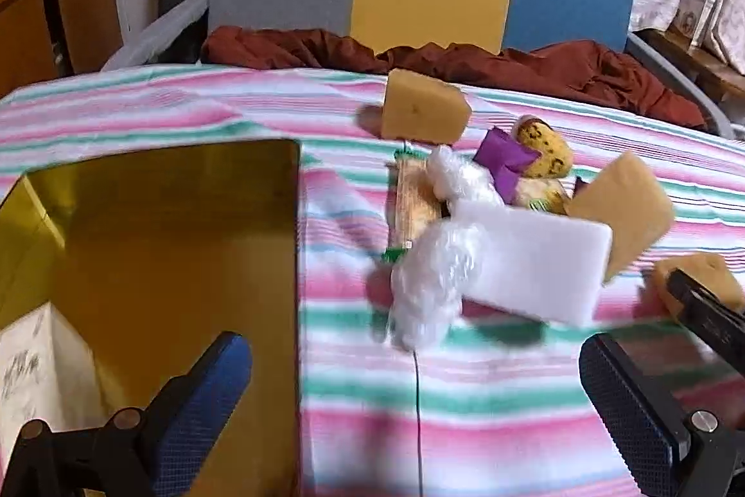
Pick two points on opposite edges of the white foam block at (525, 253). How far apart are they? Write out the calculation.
True size ≈ 5.7 cm
Endpoints: (514, 312), (534, 211)
Size in the image = √((534 - 514)² + (312 - 211)²) = 103 px
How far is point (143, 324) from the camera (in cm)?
20.3
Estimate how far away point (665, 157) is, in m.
0.427
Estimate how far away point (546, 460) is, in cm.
17.3
